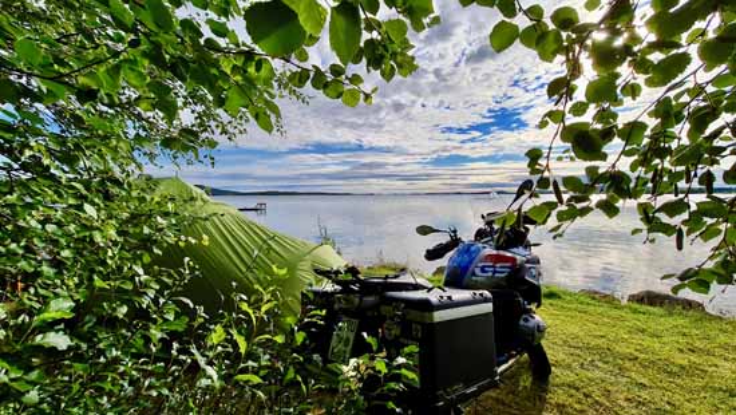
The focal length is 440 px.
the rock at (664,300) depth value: 4.85m
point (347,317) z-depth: 1.85m
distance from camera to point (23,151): 1.05m
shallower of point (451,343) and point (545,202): Point (545,202)
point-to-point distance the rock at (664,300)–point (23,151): 5.70m
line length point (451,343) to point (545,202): 0.93m
